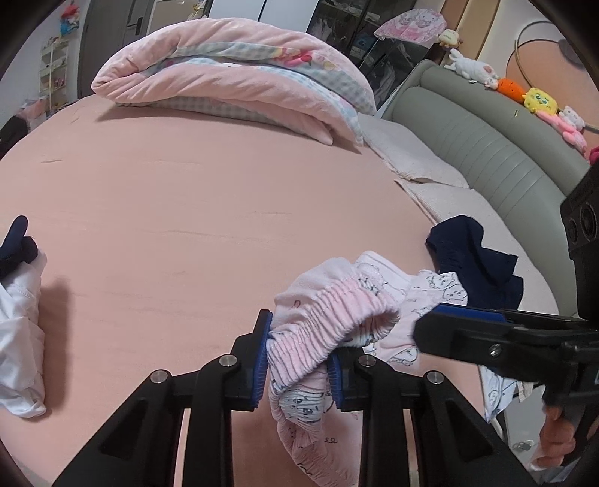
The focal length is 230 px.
**Point [316, 119] is how far from the camera? [centimeters]**
61.2

**What's the depth of point [272, 211] in this frame? [centimeters]**
36.1

**Is it more than 60 centimetres from the camera to point [127, 228]?**
no

**What's the camera's distance to point [204, 76]? [centimeters]**
46.1

**Point [482, 218] and point [324, 182]: distance? [centimeters]**
53.1

**In the actual world, point [272, 211] is how far from point [316, 119]? [centimeters]**
43.7

**Camera-to-point [482, 218] range? [centimeters]**
54.0

